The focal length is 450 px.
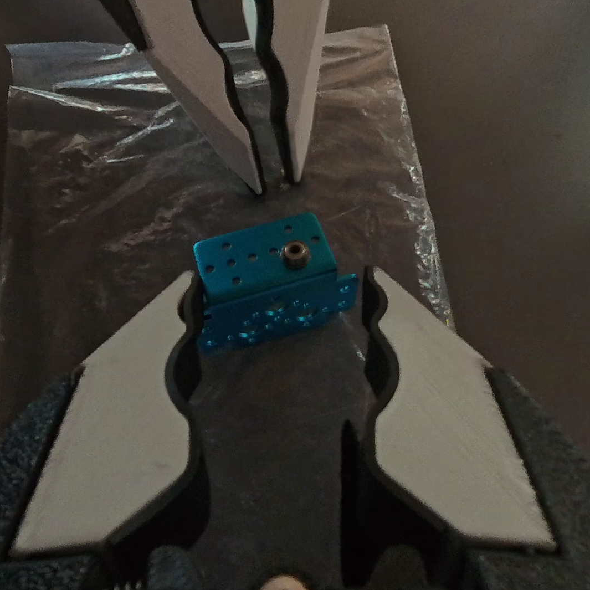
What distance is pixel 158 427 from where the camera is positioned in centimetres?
7.7

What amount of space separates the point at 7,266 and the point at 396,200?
16.1 cm

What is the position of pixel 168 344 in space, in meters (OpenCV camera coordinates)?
(-0.028, 0.011, 0.098)

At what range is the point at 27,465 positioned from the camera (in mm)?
70

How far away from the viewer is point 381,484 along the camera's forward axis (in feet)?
0.224

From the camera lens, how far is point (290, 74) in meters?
0.163

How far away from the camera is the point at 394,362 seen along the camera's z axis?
9.4cm

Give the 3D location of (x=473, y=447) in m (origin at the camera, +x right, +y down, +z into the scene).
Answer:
(0.030, 0.026, 0.074)

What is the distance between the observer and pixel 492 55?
0.727 feet

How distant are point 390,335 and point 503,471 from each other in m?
0.038

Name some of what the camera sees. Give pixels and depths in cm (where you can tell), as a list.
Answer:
- small brass bushing (296, 251): 14.3 cm
- blue U-bracket (258, 255): 14.3 cm
- dark bench (563, 73): 21.8 cm
- clear plastic bag (102, 188)

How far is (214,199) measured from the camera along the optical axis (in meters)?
0.190

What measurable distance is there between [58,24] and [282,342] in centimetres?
19.2

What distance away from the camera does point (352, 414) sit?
0.160m
